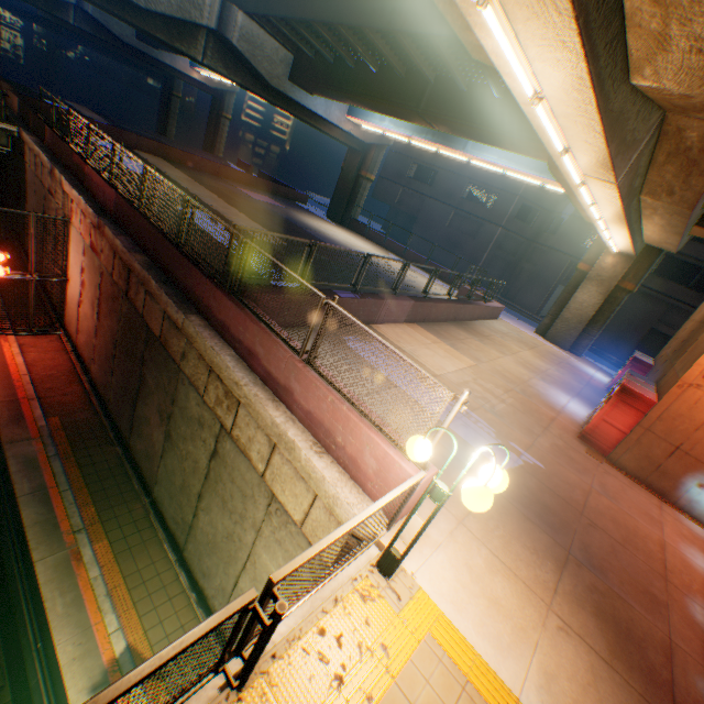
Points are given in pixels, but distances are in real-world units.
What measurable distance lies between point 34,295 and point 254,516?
45.1 feet

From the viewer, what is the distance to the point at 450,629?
4.03m

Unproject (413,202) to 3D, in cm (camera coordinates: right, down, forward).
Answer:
(703, -1716, 4053)

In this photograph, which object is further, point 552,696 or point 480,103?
point 480,103

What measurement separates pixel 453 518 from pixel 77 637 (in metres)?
8.27

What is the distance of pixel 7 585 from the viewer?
8695mm

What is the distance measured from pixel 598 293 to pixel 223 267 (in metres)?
21.6

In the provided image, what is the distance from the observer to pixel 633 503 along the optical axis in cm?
834

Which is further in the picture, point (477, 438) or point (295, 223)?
point (295, 223)

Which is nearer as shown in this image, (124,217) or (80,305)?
(124,217)

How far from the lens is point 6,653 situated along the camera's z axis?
305 inches

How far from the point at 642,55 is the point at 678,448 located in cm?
882

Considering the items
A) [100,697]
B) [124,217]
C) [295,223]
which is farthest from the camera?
[295,223]

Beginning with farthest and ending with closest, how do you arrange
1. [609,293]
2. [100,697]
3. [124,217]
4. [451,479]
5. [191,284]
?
1. [609,293]
2. [124,217]
3. [191,284]
4. [451,479]
5. [100,697]

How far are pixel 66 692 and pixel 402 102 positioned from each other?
890 inches

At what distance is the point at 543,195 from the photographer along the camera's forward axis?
33250mm

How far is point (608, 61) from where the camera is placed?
4746 mm

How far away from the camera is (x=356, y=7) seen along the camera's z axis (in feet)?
46.3

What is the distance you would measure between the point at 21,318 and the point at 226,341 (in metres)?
13.7

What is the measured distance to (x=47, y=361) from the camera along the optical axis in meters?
13.5

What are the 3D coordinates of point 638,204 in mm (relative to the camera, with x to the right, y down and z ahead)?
(9527, -4919, 11703)

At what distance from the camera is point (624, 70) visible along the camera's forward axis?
17.2 feet

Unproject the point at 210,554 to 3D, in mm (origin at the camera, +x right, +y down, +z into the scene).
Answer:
(-3316, 4761, 8258)
